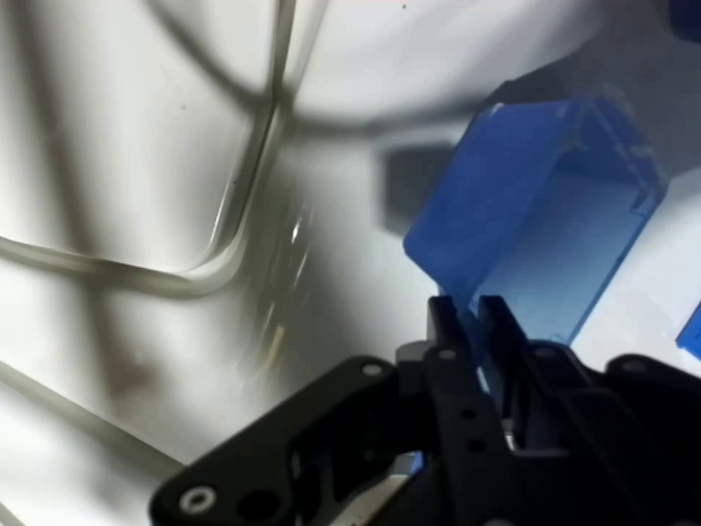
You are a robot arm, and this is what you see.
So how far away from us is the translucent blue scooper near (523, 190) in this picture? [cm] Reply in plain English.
Estimated at 15.5 centimeters.
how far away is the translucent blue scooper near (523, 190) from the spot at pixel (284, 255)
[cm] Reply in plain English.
Just about 9.7 centimeters.
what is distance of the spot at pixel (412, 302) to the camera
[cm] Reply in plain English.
The camera is 22.5 centimeters from the spot at pixel (412, 302).
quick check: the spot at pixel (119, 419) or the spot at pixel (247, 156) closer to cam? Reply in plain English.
the spot at pixel (247, 156)
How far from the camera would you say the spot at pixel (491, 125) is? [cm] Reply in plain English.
It's about 17.9 centimeters away.
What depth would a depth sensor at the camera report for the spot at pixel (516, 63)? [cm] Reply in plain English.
Depth: 19.0 centimeters.
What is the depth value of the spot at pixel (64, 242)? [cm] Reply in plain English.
Close to 22.9 centimeters.
